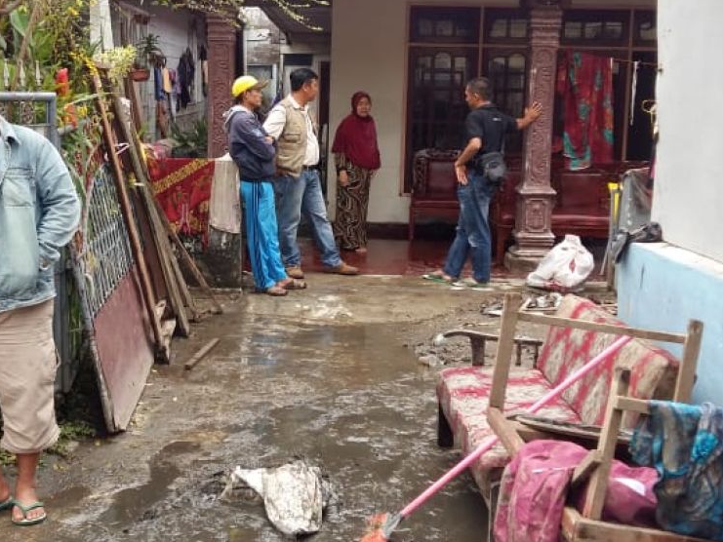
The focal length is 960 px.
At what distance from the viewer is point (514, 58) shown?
11474 millimetres

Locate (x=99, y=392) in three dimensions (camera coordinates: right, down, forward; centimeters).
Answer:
(-140, 65, 507)

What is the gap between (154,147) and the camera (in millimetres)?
9347

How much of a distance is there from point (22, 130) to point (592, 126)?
28.6 ft

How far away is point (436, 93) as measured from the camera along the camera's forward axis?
1158cm

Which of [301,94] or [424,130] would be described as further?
[424,130]

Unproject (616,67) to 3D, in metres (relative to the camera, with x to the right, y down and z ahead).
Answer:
(3.00, -2.40, 11.52)

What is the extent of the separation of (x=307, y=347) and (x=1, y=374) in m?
3.28

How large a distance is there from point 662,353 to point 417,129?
792cm

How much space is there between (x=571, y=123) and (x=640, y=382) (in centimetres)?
798

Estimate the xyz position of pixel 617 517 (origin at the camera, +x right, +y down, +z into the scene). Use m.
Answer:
(0.76, 0.74, 2.94)

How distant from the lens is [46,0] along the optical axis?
525 centimetres

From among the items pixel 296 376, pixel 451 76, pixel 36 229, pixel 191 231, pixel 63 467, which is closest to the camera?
pixel 36 229

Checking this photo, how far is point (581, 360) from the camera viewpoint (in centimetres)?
451

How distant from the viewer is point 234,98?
28.8 feet

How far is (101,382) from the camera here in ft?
16.0

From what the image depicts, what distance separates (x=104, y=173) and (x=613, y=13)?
757 centimetres

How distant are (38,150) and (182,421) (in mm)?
2020

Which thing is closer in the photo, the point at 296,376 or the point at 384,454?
the point at 384,454

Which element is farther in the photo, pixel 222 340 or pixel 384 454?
pixel 222 340

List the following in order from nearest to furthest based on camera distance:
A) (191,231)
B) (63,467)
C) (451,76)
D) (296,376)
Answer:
(63,467), (296,376), (191,231), (451,76)

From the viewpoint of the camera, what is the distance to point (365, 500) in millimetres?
4367

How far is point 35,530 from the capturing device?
3.92 meters
